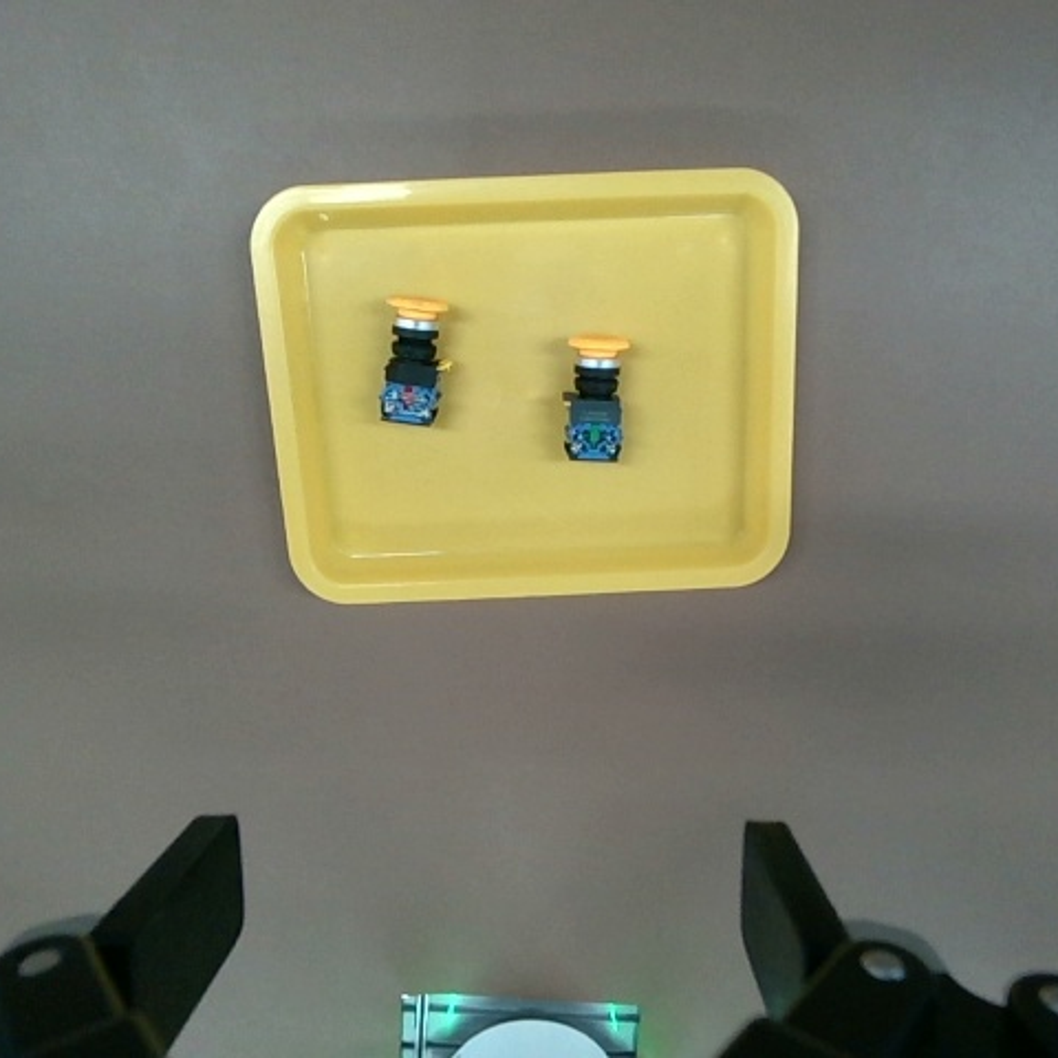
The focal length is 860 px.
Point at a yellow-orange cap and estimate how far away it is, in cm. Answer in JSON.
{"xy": [408, 307], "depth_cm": 52.2}
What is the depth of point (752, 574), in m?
0.58
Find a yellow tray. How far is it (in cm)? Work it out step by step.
Pixel: (461, 508)
Opposite edges: (269, 397), (791, 374)
Apparent span = sqrt((791 - 269)^2 + (397 - 374)^2) = 523 px
Physical span ≈ 33.1 cm
Depth = focal length * physical span / apparent span = 860 * 33.1 / 523 = 54.4 cm
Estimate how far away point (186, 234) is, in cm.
53.8
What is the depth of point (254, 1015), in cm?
70.1
